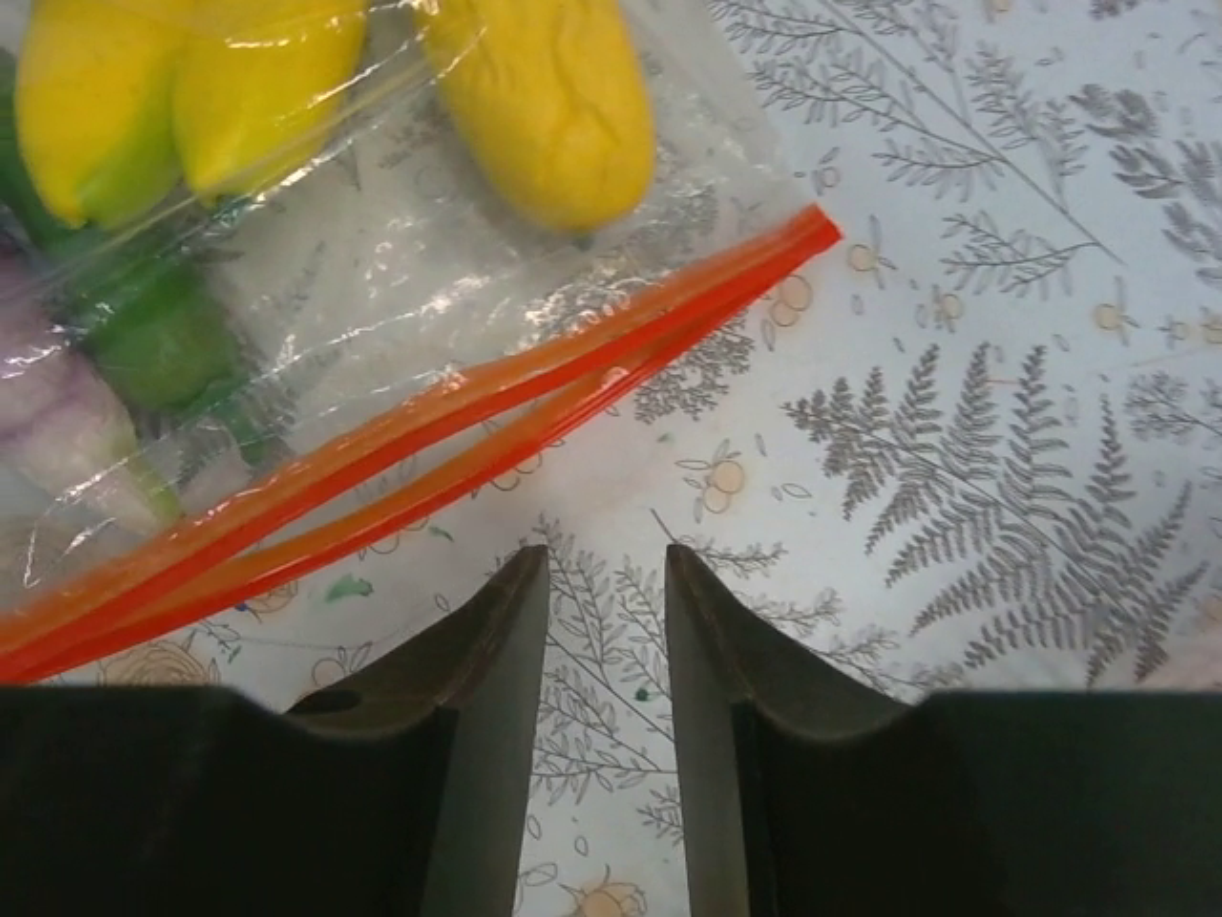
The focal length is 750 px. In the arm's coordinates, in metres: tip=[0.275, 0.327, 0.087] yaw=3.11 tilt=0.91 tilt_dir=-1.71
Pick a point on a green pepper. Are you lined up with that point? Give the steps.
Green pepper: pixel (138, 306)
Where the gripper would land, going straight down: (572, 538)
Error right in the image: about -0.116 m
Error up in the image: about 0.061 m
Image right, in the arm's axes = (cos(yaw), sin(yaw)) = (cos(3.11), sin(3.11)) = (-1.000, 0.032)
Image up, in the arm's axes = (-sin(yaw), cos(yaw)) = (-0.032, -1.000)
Move = error right * image right + error up * image up = -0.116 * (-1.000, 0.032) + 0.061 * (-0.032, -1.000) = (0.114, -0.065) m
Goal = tip + move = (0.275, 0.327) + (0.114, -0.065) = (0.389, 0.262) m
Length of the move = sqrt(0.114^2 + (-0.065)^2) = 0.131 m
Lined up (within 0.02 m)? 0.131 >= 0.02, so no
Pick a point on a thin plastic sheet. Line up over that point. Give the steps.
Thin plastic sheet: pixel (291, 214)
Where the gripper would land, going straight down: (572, 538)
Error right in the image: about -0.079 m
Error up in the image: about 0.090 m
Image right, in the arm's axes = (cos(yaw), sin(yaw)) = (cos(3.11), sin(3.11)) = (-1.000, 0.032)
Image up, in the arm's axes = (-sin(yaw), cos(yaw)) = (-0.032, -1.000)
Move = error right * image right + error up * image up = -0.079 * (-1.000, 0.032) + 0.090 * (-0.032, -1.000) = (0.076, -0.093) m
Goal = tip + move = (0.275, 0.327) + (0.076, -0.093) = (0.351, 0.234) m
Length of the move = sqrt(0.076^2 + (-0.093)^2) = 0.120 m
Already lined up (within 0.02 m)? 0.120 >= 0.02, so no
